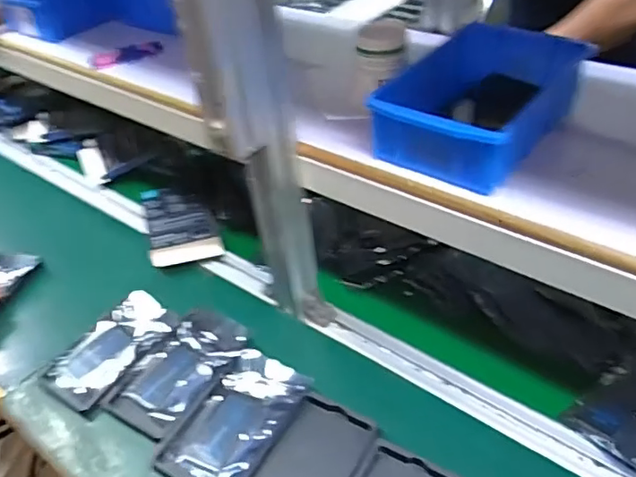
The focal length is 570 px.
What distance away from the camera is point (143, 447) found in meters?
0.575

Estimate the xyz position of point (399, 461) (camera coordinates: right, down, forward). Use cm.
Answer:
(7.9, 21.7, 54.8)

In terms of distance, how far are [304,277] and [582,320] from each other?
0.316 metres

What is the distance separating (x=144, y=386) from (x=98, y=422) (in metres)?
0.062

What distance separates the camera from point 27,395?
633 millimetres

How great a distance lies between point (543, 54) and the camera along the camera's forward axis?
1.835 feet

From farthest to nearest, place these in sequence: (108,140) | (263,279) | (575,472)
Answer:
(108,140)
(263,279)
(575,472)

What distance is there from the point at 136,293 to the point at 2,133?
23.38 inches

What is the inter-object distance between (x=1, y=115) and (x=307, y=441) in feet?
3.032

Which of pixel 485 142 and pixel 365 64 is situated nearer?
pixel 485 142

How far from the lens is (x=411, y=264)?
2.397ft

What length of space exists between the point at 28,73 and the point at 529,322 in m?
0.827

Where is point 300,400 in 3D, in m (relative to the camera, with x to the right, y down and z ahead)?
(-0.020, 0.174, 0.605)

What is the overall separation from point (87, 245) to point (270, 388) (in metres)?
0.482

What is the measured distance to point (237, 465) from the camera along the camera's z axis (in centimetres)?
55.0

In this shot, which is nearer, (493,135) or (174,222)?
(493,135)

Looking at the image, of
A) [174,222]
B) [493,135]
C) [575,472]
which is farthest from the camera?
[174,222]

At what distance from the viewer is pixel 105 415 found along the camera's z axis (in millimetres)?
612

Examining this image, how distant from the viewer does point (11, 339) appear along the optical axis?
75.6 centimetres

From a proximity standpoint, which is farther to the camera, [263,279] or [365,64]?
[263,279]

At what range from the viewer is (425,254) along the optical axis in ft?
2.365

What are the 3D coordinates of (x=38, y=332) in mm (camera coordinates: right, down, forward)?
(-393, 132, 778)

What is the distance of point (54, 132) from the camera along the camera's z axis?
1.019 meters
